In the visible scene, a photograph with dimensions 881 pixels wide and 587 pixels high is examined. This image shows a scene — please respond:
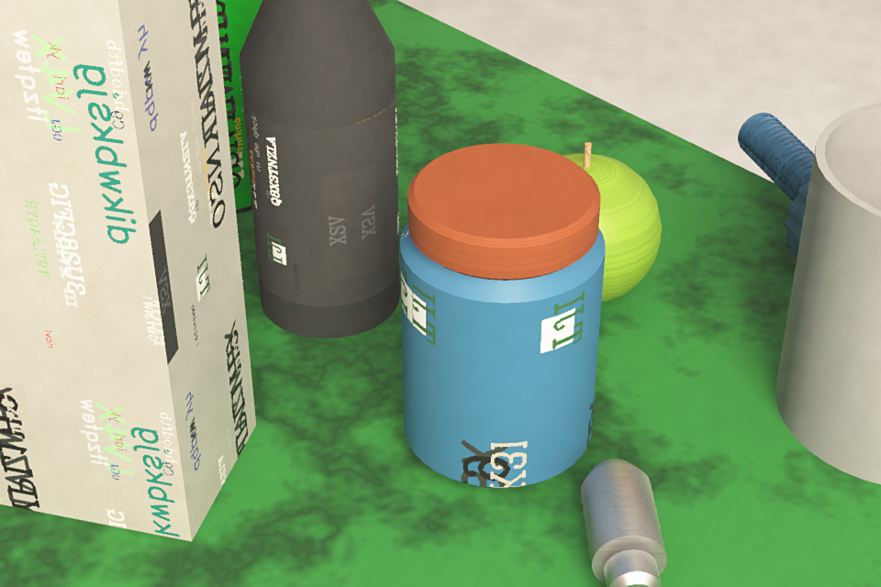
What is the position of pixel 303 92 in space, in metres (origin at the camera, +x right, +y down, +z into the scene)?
(-0.046, -0.068, 0.508)

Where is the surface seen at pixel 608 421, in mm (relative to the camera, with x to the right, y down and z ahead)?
(59, 45, 529)

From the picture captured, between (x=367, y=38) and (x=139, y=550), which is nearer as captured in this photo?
(x=139, y=550)

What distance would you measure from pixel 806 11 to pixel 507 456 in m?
2.21

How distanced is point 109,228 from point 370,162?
0.14m

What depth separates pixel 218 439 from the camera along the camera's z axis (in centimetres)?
49.1

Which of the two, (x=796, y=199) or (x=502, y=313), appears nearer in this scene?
(x=502, y=313)

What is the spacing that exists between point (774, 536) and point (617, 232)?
12.8 centimetres

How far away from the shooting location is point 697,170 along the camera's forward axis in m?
0.67

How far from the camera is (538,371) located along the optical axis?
467mm

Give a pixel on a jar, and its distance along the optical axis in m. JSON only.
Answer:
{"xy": [500, 314], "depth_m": 0.452}

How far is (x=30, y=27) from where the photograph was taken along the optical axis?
1.257ft

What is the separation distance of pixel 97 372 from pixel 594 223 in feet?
0.51

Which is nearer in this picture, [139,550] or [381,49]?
[139,550]

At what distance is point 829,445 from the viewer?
0.51 metres

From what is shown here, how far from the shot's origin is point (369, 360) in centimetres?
55.7

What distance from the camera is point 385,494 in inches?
19.66

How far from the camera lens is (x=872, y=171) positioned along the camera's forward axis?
0.52m
